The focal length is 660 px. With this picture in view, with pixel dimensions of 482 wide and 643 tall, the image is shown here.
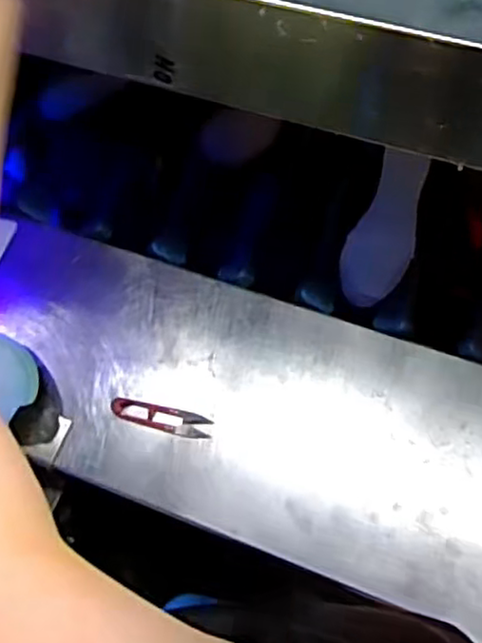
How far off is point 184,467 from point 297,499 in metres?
0.107

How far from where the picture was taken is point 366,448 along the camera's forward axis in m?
0.618

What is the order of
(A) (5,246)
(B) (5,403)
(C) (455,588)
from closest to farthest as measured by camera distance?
(C) (455,588)
(B) (5,403)
(A) (5,246)

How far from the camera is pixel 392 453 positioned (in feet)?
2.012

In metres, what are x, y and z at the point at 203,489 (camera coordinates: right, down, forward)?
(-0.032, 0.149, 0.625)

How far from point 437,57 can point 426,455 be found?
37.7cm

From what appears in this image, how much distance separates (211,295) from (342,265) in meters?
0.150

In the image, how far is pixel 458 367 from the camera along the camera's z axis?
639 millimetres

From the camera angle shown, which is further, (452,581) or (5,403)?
(5,403)

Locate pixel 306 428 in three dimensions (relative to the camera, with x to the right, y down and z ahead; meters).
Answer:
(0.062, 0.098, 0.632)

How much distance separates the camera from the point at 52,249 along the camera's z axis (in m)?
0.739

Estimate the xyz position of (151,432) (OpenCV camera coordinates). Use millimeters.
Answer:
(-84, 102, 648)

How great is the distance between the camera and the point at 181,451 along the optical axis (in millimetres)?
639

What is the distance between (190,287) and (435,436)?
285 millimetres

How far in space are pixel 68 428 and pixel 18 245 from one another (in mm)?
222

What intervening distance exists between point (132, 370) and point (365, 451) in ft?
0.783

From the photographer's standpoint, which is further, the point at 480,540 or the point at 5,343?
the point at 5,343

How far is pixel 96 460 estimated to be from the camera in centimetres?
64.6

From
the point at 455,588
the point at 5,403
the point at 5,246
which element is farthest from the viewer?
the point at 5,246

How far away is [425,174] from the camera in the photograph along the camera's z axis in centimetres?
68.2

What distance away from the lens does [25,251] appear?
74.2cm

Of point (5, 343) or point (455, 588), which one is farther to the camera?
point (5, 343)

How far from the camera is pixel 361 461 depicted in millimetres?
613
